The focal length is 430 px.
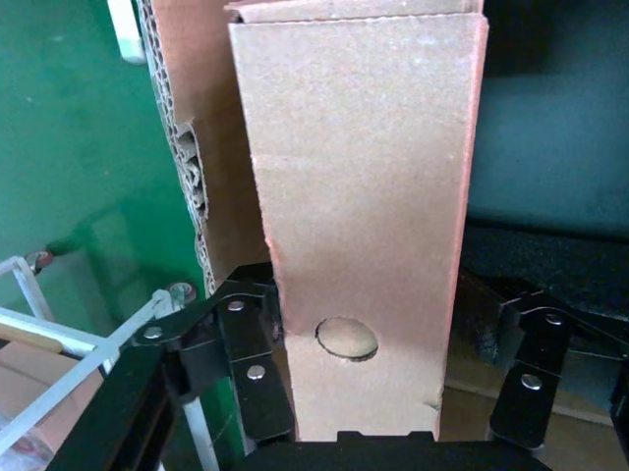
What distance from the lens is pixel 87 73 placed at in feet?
3.90

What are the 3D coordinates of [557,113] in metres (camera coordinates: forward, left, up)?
(0.303, -0.176, 0.088)

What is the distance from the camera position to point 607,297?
27.5 centimetres

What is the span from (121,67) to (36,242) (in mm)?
1027

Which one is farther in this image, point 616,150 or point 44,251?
point 44,251

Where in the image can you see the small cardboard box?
(362, 177)

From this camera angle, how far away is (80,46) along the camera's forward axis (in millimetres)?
1151

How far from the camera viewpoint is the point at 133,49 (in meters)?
1.06

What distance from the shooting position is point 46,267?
1753mm

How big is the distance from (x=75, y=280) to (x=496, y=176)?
191.5 centimetres

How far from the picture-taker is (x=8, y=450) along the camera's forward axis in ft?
3.18

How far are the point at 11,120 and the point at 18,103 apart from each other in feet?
0.29

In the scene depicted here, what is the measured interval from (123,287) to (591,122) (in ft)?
5.76

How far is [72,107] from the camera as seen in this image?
4.215 ft

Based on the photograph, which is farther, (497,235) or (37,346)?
(37,346)

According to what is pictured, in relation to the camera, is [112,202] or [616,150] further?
[112,202]

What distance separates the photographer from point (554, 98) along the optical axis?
0.30 meters

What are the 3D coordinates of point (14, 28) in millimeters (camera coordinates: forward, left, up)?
(1205, 829, 572)
